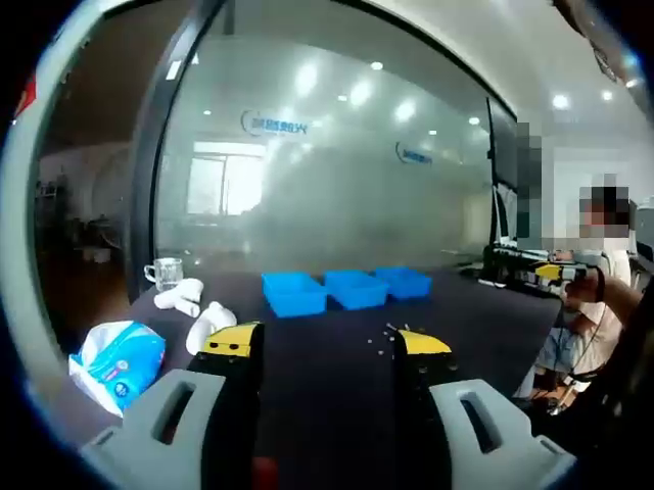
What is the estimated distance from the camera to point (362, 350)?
1.045 feet

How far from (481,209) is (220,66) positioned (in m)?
1.641

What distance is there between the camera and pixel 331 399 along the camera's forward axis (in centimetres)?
20.5

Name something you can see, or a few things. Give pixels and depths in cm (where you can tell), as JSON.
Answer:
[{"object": "frosted glass wall", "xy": [336, 174]}, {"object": "broad dark worktop", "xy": [336, 398], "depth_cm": 20.7}, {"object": "small clear glass cup", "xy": [166, 273]}]

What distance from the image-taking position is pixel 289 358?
11.18 inches

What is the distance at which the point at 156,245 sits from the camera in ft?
1.789

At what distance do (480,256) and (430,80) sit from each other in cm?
121.0

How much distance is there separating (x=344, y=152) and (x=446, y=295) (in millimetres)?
614

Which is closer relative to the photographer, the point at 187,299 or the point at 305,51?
the point at 187,299

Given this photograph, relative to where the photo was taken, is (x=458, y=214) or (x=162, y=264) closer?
(x=162, y=264)

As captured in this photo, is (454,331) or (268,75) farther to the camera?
(268,75)

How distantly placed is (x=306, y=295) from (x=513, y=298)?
64.5 centimetres

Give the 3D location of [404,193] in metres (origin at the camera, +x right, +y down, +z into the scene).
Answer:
(0.316, -0.191, 0.912)

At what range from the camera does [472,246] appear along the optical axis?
3.931ft

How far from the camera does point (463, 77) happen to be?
1098 millimetres

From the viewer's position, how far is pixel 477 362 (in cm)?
24.7

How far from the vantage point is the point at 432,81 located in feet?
3.110

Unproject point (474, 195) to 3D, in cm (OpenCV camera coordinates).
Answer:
(90.9, -26.3, 115.8)
